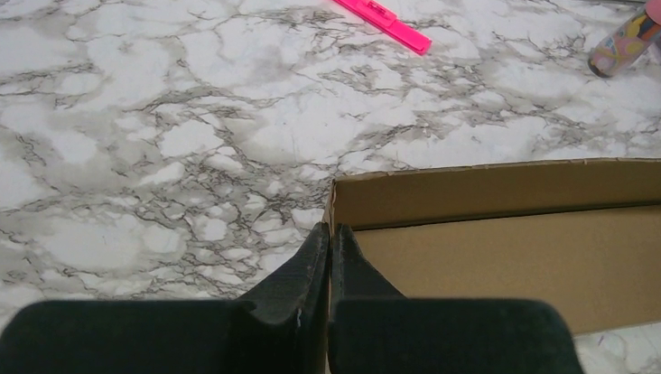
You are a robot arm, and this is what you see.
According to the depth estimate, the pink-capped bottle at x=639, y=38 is 0.446 m from the camera.
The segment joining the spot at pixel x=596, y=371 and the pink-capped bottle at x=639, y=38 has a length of 0.386 m.
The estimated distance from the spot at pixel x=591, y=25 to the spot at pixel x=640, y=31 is 0.119 m.
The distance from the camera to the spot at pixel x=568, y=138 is 0.459 m.
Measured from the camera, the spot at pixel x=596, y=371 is 0.353 m away.
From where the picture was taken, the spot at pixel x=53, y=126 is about 0.382 m away.
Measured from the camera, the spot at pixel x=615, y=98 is 0.496 m away.
